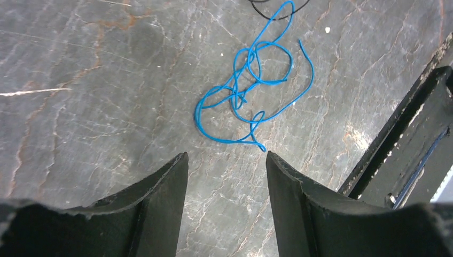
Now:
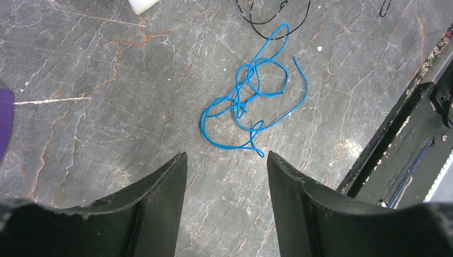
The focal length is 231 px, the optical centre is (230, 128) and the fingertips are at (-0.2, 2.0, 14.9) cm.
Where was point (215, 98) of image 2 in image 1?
[211, 87]
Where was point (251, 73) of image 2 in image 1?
[251, 58]
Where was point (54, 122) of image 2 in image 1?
[29, 117]
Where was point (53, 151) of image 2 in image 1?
[30, 149]
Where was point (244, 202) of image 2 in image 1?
[244, 200]
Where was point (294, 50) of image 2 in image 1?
[299, 31]
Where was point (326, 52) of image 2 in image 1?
[334, 33]
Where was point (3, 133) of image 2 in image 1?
out of view
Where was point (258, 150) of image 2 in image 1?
[259, 144]
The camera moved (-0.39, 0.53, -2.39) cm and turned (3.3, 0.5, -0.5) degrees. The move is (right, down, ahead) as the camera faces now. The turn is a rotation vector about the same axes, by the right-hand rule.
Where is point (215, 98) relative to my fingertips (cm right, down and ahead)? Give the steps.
Same point in image 1: (211, 87)
Lens distortion: small
With the camera's turn undone = (211, 87) rotated by (-3.3, -0.5, 0.5) degrees = (209, 100)
Parallax in x = 209 − 215 = -6 px, too small to triangulate
Depth ≈ 25.7 cm
Right of the camera = (x − centre x) × depth / focal length = (215 − 230) × 25.7 / 231 = -1.7 cm
Down from the camera = (y − centre y) × depth / focal length = (98 − 128) × 25.7 / 231 = -3.3 cm
Offset = (right, down, depth) − fingertips = (-1.7, -3.3, 25.7) − (-0.2, 2.0, 14.9) = (-1.5, -5.3, 10.8) cm
Between the fingers? no
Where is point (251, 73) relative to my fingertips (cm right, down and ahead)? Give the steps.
Same point in image 1: (251, 58)
Lens distortion: small
With the camera's turn undone = (251, 58) rotated by (-3.3, -0.5, 0.5) degrees = (249, 73)
Parallax in x = 249 − 251 = -2 px, too small to triangulate
Depth ≈ 27.1 cm
Right of the camera = (x − centre x) × depth / focal length = (251 − 230) × 27.1 / 231 = 2.5 cm
Down from the camera = (y − centre y) × depth / focal length = (73 − 128) × 27.1 / 231 = -6.5 cm
Offset = (right, down, depth) − fingertips = (2.5, -6.5, 27.1) − (-0.2, 2.0, 14.9) = (2.7, -8.5, 12.2) cm
Between the fingers? no
